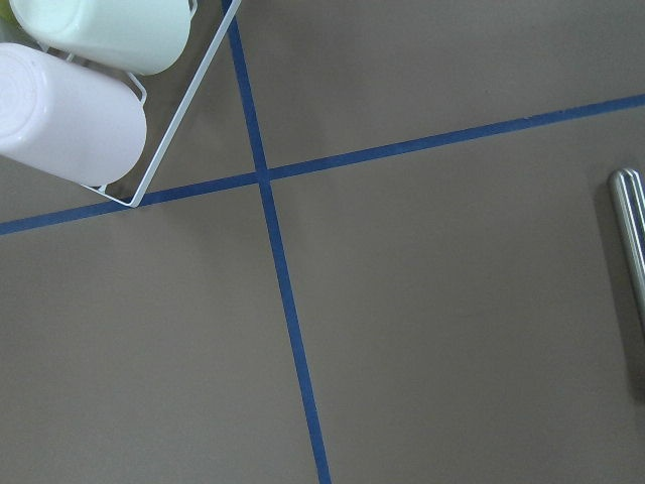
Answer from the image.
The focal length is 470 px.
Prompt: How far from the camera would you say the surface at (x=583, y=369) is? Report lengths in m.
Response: The photo places the surface at (x=583, y=369) at a depth of 0.40 metres.

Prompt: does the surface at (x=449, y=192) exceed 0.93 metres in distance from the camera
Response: No

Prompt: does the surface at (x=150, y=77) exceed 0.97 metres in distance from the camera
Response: No

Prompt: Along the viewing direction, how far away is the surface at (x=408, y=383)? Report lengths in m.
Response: The estimated depth of the surface at (x=408, y=383) from the camera is 0.40 metres.

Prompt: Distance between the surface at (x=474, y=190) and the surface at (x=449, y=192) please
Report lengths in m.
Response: The 3D distance between the surface at (x=474, y=190) and the surface at (x=449, y=192) comes to 0.02 metres.

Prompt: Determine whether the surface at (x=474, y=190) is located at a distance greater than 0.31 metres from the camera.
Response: Yes

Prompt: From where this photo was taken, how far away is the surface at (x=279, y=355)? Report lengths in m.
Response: Relative to the camera, the surface at (x=279, y=355) sits at a depth of 0.40 metres.

